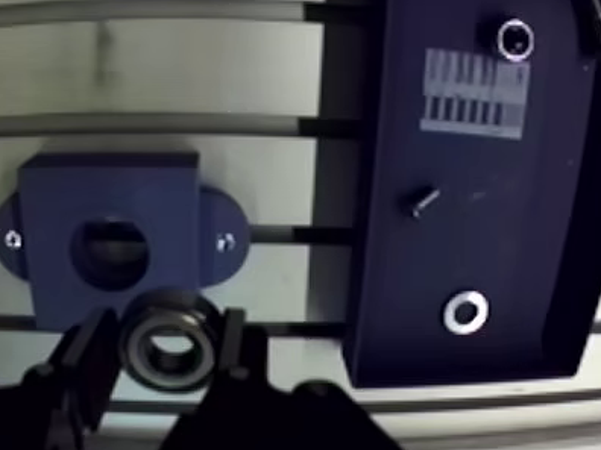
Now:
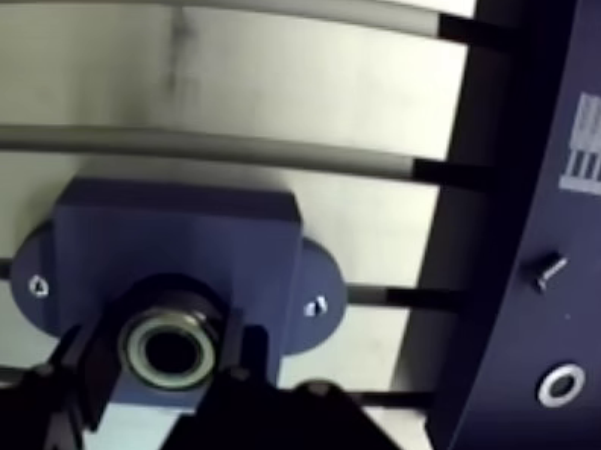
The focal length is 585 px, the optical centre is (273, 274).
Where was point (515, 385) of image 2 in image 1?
[417, 312]
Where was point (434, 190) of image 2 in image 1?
[313, 141]
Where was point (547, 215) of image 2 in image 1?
[410, 155]
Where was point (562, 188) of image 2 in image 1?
[424, 130]
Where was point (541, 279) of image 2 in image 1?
[415, 210]
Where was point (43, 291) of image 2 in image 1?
[16, 243]
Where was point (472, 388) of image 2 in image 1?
[361, 303]
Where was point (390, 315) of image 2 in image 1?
[293, 251]
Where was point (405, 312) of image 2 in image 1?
[306, 248]
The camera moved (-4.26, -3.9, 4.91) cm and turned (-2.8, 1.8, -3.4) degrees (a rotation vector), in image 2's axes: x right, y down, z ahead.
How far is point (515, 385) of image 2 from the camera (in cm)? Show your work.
Same point in image 1: (417, 312)
Lens distortion: too large to triangulate
Depth ≈ 23.3 cm
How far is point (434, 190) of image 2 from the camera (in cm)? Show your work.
Same point in image 1: (313, 141)
Lens distortion: too large to triangulate
Depth ≈ 19.5 cm
